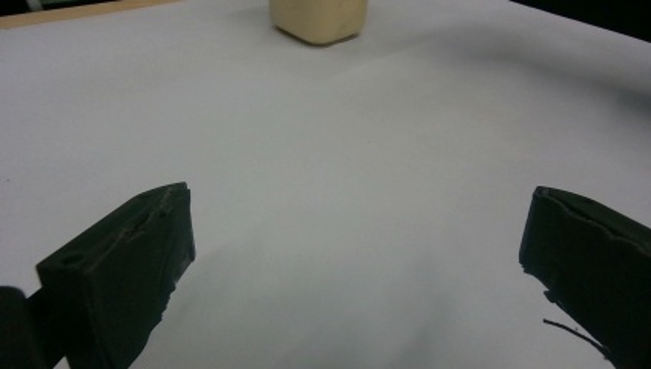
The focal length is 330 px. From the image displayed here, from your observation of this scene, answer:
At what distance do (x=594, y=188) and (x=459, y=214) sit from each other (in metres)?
0.11

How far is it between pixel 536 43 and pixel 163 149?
0.43 metres

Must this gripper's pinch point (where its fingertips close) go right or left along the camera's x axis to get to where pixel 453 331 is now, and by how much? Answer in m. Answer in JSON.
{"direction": "right", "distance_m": 0.046}

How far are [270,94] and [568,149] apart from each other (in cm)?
23.1

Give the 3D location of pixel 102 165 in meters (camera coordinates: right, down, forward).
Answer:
(-0.130, -0.011, 0.193)

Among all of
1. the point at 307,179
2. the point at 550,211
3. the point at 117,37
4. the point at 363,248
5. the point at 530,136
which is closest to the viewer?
the point at 550,211

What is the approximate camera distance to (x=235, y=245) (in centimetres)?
16.4

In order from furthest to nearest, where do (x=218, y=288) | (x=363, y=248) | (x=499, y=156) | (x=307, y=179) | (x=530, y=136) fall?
(x=530, y=136) → (x=499, y=156) → (x=307, y=179) → (x=363, y=248) → (x=218, y=288)

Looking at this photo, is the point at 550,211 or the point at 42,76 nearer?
the point at 550,211

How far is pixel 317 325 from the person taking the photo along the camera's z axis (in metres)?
0.14

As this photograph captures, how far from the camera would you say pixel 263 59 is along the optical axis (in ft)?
1.00

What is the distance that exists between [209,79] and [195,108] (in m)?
0.04

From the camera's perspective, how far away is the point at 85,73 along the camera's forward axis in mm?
263

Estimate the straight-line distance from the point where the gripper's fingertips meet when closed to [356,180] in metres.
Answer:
0.09

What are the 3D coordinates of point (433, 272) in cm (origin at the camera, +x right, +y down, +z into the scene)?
(5.3, 4.3, 16.3)

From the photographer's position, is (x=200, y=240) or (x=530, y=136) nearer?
(x=200, y=240)

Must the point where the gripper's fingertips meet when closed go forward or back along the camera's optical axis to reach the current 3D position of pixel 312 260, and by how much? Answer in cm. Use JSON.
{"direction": "forward", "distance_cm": 5.0}

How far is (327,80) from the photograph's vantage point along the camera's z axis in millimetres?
289

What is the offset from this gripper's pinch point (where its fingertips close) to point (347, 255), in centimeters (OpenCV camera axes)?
(0.1, 3.3, 5.4)

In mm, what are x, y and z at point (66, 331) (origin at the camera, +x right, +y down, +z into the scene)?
(-44, 25, 57)

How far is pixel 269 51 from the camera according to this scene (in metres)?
0.32

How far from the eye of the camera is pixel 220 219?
0.17 metres

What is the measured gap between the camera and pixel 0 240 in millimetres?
153

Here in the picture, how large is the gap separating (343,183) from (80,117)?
7.19 inches

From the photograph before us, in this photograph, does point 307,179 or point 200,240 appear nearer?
point 200,240

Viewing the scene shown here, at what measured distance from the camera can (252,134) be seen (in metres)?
0.23

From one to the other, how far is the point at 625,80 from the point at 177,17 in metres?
0.48
